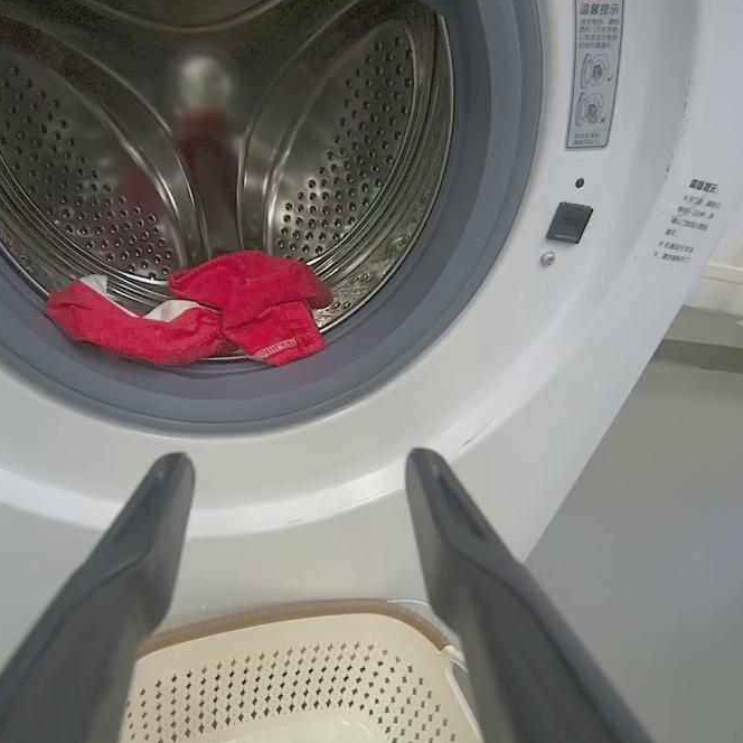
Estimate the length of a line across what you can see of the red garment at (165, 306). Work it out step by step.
Actual size ~ 17.8 cm
Opposite edges: (48, 306), (311, 308)
Size in the image = sqrt((311 - 48)**2 + (308 - 306)**2) = 263 px
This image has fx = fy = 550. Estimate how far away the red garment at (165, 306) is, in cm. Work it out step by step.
Depth = focal length * actual size / size in the image = 550 * 17.8 / 263 = 37.2 cm
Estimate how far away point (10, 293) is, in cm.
32.2
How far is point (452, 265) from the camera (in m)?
0.325
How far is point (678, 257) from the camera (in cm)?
32.4
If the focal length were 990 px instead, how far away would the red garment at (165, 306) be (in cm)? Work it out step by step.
Depth = focal length * actual size / size in the image = 990 * 17.8 / 263 = 67.0 cm
